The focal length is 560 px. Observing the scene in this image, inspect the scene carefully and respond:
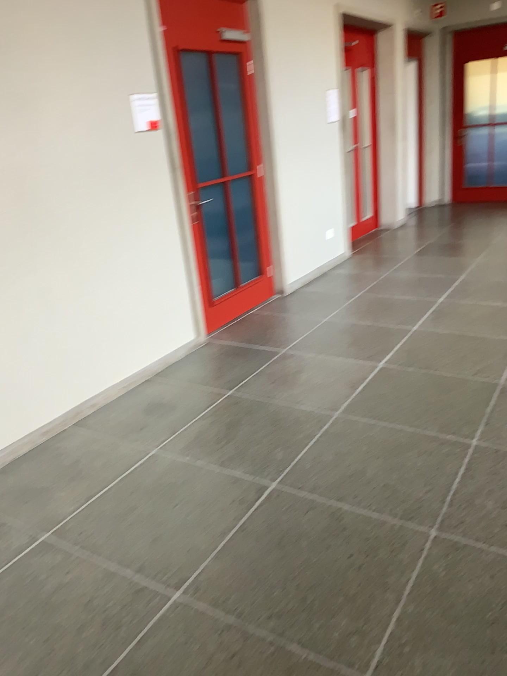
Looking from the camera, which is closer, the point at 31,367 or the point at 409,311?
the point at 31,367

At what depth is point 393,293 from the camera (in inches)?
190

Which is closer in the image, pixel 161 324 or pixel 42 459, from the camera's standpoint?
pixel 42 459

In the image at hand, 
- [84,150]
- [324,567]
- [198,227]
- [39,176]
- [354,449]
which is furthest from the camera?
[198,227]

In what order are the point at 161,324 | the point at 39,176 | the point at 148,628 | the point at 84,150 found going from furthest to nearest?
1. the point at 161,324
2. the point at 84,150
3. the point at 39,176
4. the point at 148,628

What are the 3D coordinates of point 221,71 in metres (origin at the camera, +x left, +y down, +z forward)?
(0.25, -1.99, 4.25)

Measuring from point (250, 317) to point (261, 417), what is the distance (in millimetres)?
1627

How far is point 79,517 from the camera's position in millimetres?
2391

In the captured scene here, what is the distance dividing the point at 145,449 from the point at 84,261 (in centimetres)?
113

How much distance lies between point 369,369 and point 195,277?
143 cm

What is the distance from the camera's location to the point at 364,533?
84.3 inches

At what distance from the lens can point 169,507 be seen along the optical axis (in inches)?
94.7

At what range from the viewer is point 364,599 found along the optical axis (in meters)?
1.85

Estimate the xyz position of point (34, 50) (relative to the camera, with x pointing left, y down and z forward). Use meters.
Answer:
(1.09, -1.42, 2.80)

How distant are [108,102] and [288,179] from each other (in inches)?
81.4

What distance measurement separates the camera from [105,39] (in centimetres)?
317

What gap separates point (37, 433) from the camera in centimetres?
303

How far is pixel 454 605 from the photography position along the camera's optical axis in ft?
5.92

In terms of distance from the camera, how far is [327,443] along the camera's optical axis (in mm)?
2752

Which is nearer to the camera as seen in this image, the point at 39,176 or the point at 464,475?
the point at 464,475

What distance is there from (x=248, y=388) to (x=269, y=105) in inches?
99.4

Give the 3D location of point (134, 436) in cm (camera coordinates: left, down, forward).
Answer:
(64, 53, 300)

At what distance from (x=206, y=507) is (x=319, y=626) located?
0.76 meters
